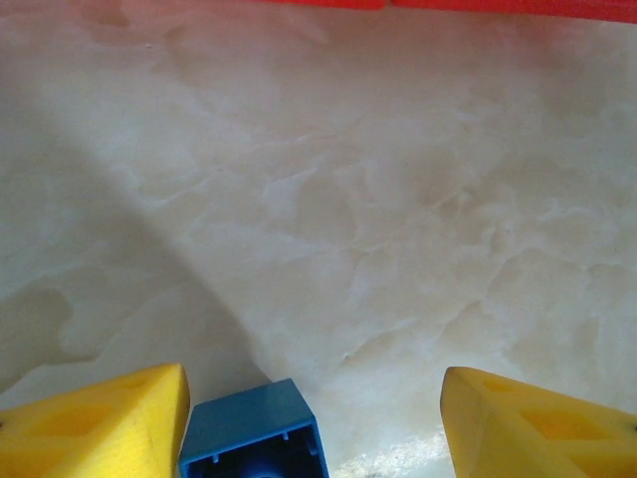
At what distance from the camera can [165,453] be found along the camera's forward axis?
0.267 feet

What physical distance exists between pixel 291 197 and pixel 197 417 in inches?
2.97

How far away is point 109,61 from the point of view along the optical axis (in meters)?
0.130

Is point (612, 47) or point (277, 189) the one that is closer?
point (277, 189)

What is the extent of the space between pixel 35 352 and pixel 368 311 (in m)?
0.107

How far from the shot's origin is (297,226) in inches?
5.42

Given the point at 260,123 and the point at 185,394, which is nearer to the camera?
the point at 185,394

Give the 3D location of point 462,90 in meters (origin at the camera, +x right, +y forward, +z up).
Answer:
(0.060, 0.156, 0.061)

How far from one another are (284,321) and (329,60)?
3.82 inches

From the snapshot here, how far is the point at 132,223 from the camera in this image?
127 mm

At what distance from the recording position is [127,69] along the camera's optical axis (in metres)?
0.131

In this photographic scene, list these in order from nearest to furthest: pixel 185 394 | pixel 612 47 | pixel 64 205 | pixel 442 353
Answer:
pixel 185 394 → pixel 64 205 → pixel 442 353 → pixel 612 47

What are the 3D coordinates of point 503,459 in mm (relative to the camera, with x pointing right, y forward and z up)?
(33, 66, -37)

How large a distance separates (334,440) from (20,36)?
0.169 m

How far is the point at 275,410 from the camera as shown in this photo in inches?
4.09

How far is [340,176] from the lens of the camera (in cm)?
14.3

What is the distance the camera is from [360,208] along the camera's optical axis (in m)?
0.143
